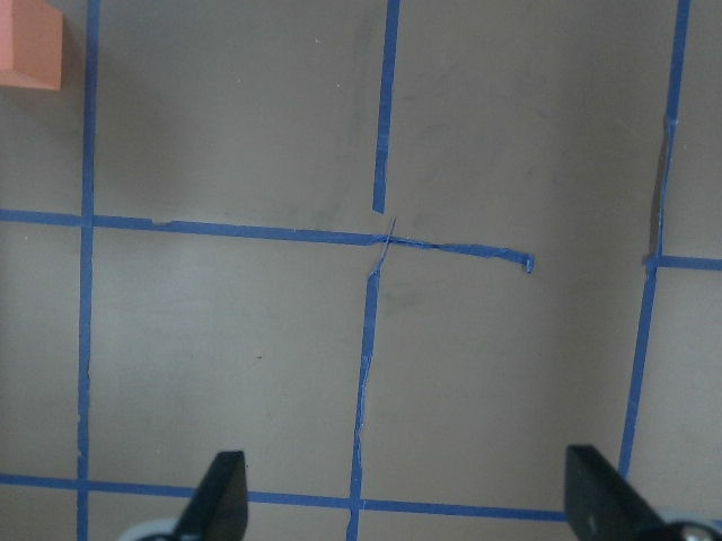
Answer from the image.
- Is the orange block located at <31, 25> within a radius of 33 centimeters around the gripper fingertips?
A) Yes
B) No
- B) No
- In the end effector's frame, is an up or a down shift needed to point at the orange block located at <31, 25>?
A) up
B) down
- A) up
